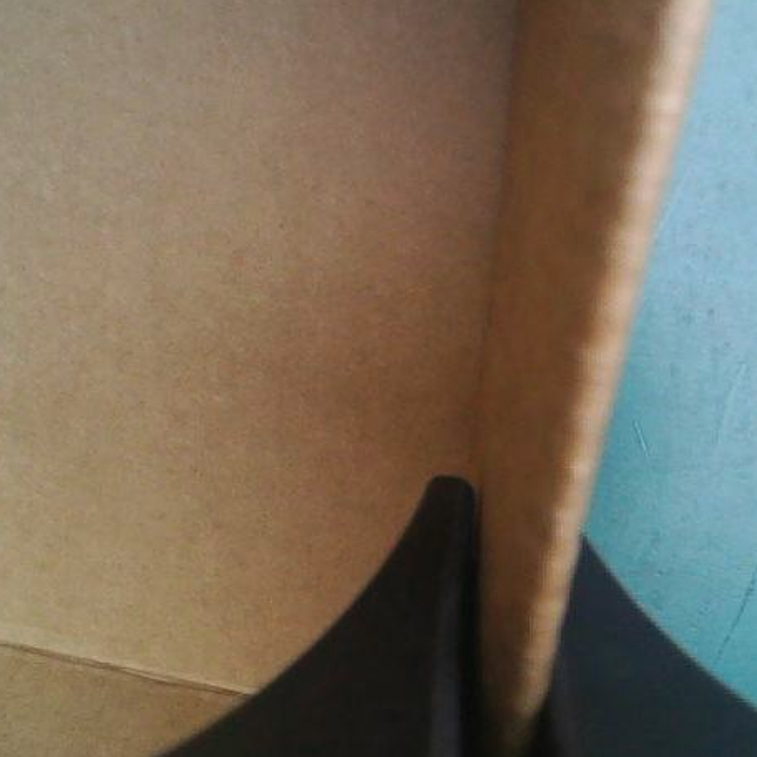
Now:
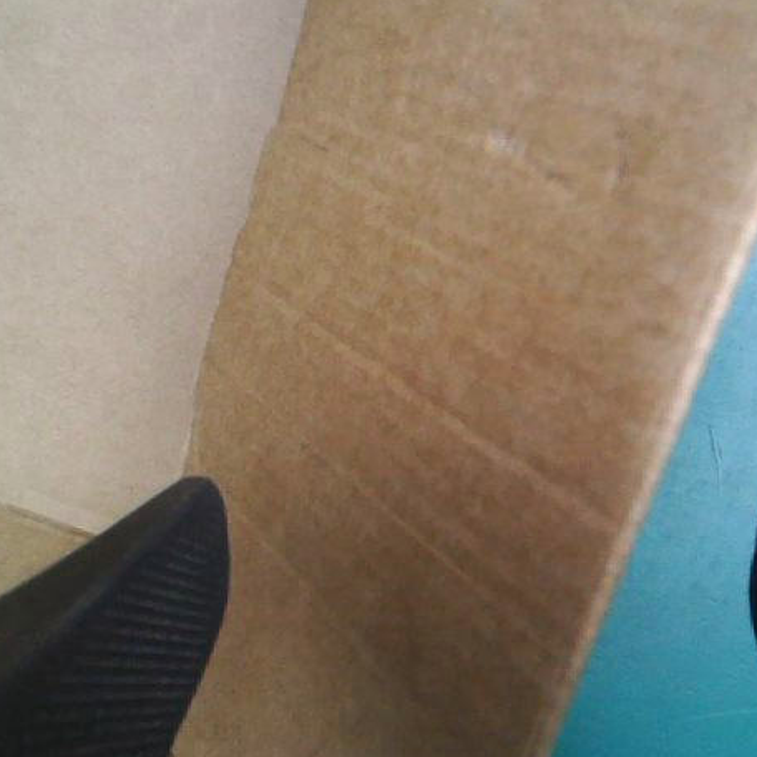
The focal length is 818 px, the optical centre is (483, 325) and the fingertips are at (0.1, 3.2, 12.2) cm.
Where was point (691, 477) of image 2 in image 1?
[624, 467]
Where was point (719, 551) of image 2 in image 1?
[658, 528]
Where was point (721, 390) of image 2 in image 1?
[638, 391]
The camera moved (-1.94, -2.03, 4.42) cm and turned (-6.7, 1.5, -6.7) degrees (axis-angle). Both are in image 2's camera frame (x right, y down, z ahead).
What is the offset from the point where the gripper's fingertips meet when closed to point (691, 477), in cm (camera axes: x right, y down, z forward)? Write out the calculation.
In image 1: (624, 467)
Lens distortion: small
Without the rotation = (624, 467) rotated by (6.7, -1.5, 6.7) degrees = (589, 384)
Shift in x = 589 - 691 = -102 px
Pixels from centre = 589 - 483 = 106 px
Depth = (focal length * move right - pixels from centre * move ahead) / shift = (818 * (-1.94) - 106 * 4.42) / (-102) = (-1586.92 - 468.52) / (-102) = -2055.44 / (-102) = 20.2 cm
Right of the camera = (x - centre x) * depth / focal length = (691 - 483) * 20.2 / 818 = 5.1 cm
Down from the camera = (y - centre y) * depth / focal length = (477 - 325) * 20.2 / 818 = 3.8 cm
Offset = (right, down, depth) - fingertips = (5.1, 3.8, 20.2) - (0.1, 3.2, 12.2) = (5.0, 0.6, 8.0) cm
Between the fingers? no
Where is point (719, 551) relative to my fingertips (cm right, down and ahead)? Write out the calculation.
In image 1: (658, 528)
Lens distortion: small
Without the rotation = (658, 528) rotated by (6.7, -1.5, 6.7) degrees = (613, 445)
Shift in x = 613 - 719 = -106 px
Pixels from centre = 613 - 483 = 130 px
Depth = (focal length * move right - pixels from centre * move ahead) / shift = (818 * (-1.94) - 130 * 4.42) / (-106) = (-1586.92 - 574.6) / (-106) = -2161.52 / (-106) = 20.4 cm
Right of the camera = (x - centre x) * depth / focal length = (719 - 483) * 20.4 / 818 = 5.9 cm
Down from the camera = (y - centre y) * depth / focal length = (551 - 325) * 20.4 / 818 = 5.6 cm
Offset = (right, down, depth) - fingertips = (5.9, 5.6, 20.4) - (0.1, 3.2, 12.2) = (5.8, 2.4, 8.2) cm
Between the fingers? no
